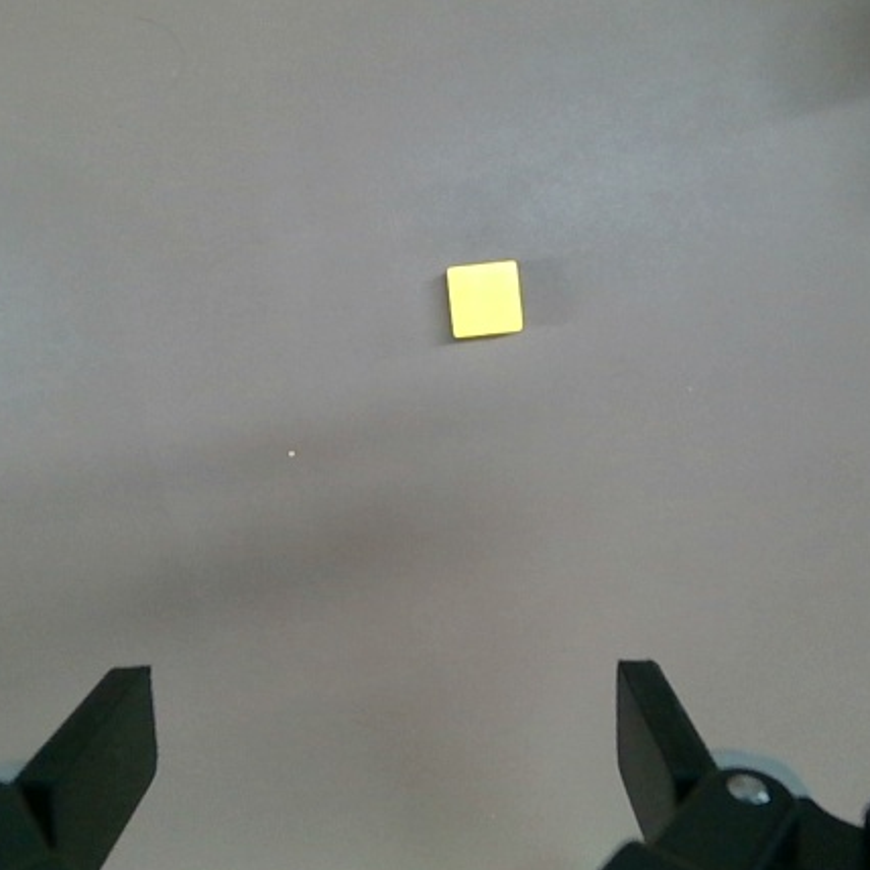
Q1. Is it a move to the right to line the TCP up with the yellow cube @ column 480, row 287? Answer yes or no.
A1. yes

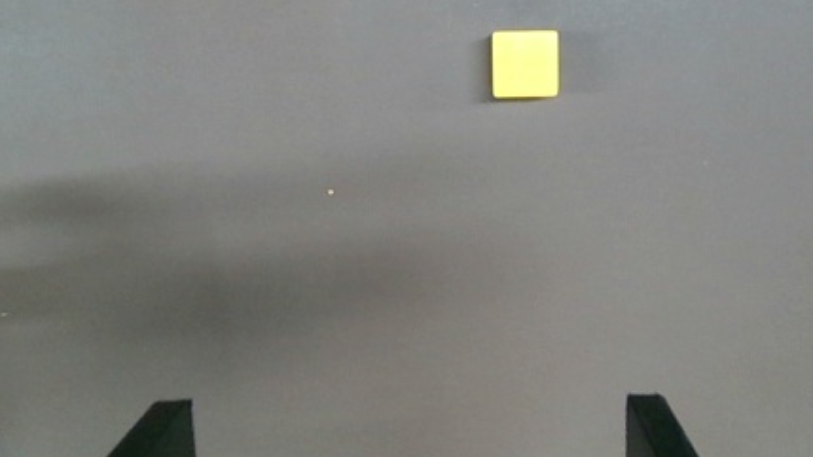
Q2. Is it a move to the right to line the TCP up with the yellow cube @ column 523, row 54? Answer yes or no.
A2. yes

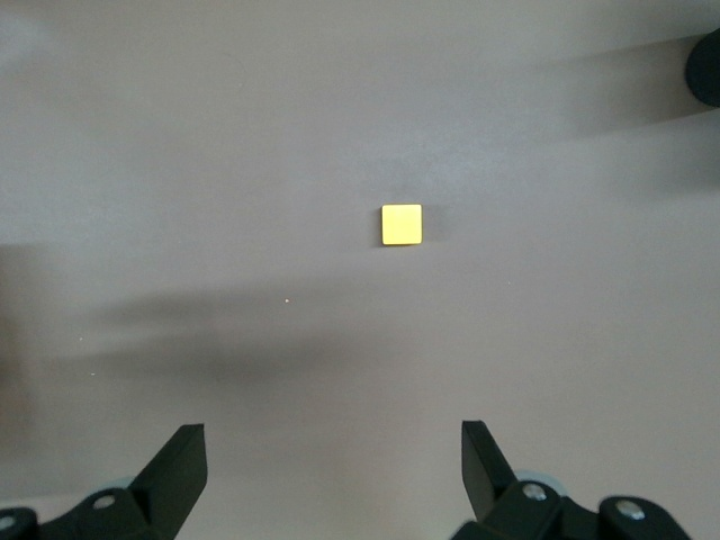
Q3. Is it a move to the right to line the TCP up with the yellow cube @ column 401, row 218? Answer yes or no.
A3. yes

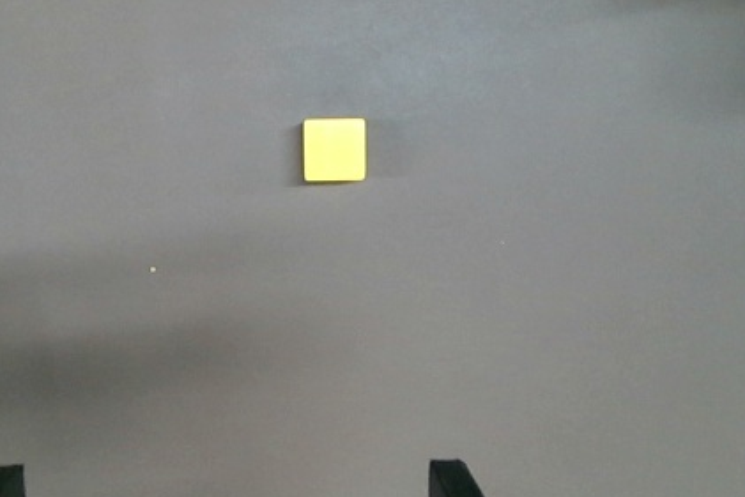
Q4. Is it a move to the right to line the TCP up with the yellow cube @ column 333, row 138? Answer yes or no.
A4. yes

